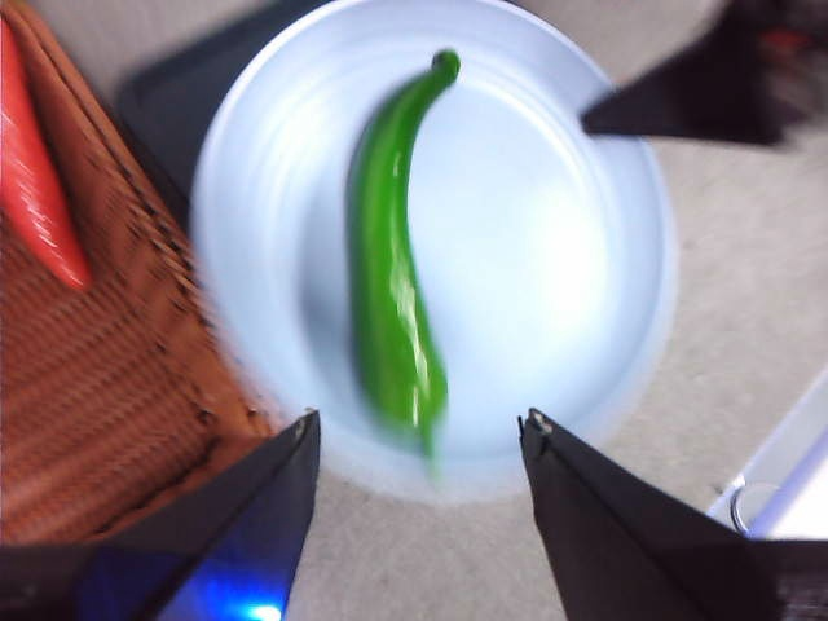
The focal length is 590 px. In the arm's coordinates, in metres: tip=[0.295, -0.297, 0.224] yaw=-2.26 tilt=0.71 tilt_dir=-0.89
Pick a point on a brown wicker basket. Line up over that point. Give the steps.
Brown wicker basket: at (124, 408)
Spot straight below the gripper: (363, 481)
Offset right in the picture ≈ -0.125 m
Offset up in the picture ≈ 0.036 m
Picture right, in the arm's axes = (cos(yaw), sin(yaw)) = (cos(-2.26), sin(-2.26)) = (-0.636, -0.772)
Picture up, in the arm's axes = (-sin(yaw), cos(yaw)) = (0.772, -0.636)
Move = offset right * picture right + offset up * picture up = -0.125 * (-0.636, -0.772) + 0.036 * (0.772, -0.636) = (0.107, 0.074) m
Goal = tip + move = (0.295, -0.297) + (0.107, 0.074) = (0.402, -0.223) m
Distance to move = sqrt(0.107^2 + 0.074^2) = 0.130 m
Lined up already (within 0.02 m)? 0.130 >= 0.02, so no
